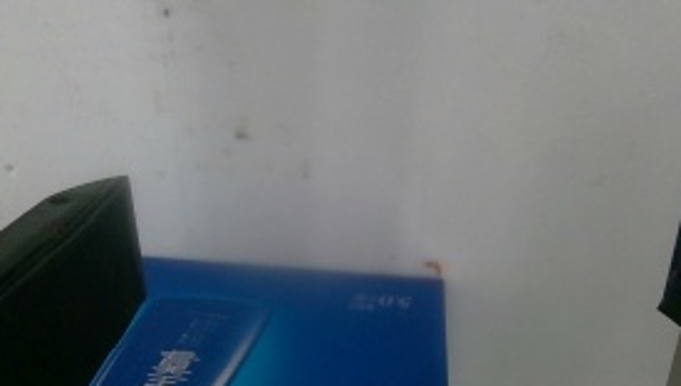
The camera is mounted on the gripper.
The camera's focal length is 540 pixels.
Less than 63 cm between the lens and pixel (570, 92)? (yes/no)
yes

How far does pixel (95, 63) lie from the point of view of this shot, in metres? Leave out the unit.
0.302

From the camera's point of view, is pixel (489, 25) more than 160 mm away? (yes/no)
yes

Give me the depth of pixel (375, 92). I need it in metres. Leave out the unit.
0.285

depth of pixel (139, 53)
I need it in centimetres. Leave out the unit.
29.6

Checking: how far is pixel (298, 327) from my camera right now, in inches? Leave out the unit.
10.8

